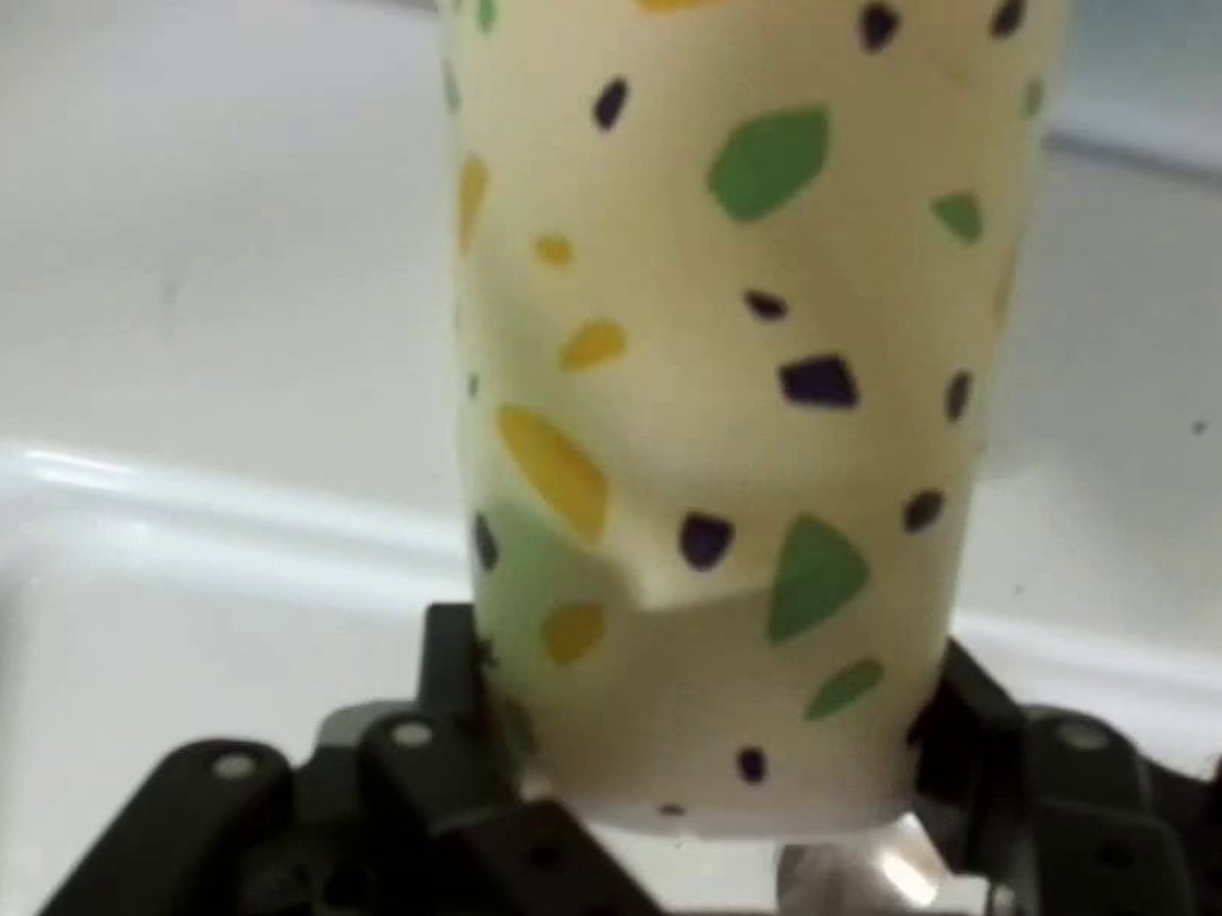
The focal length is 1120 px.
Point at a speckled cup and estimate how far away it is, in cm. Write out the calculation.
Location: (746, 443)
Opposite edges: (463, 420), (985, 420)
Size in pixels = 985 - 463 = 522 px
Real size ≈ 6.3 cm
Depth = focal length · real size / size in pixels = 1120 · 6.3 / 522 = 13.5 cm
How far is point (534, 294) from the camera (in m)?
0.129
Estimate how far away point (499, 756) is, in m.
0.149
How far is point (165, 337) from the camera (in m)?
0.228
